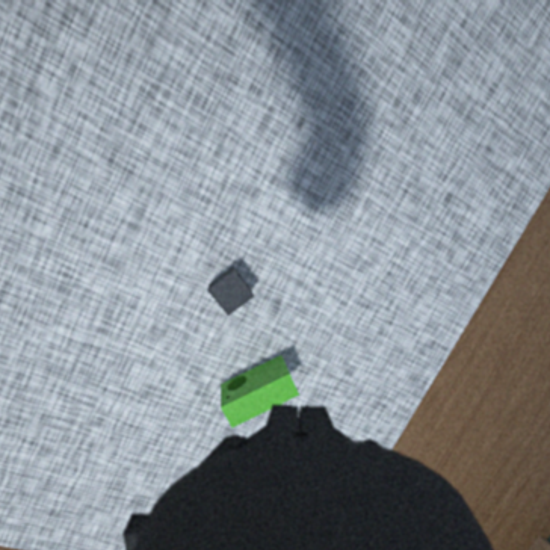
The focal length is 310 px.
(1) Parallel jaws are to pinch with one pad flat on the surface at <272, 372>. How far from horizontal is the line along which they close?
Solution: around 1°
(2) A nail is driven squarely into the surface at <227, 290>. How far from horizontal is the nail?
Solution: around 90°
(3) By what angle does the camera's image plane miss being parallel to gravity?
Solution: around 77°
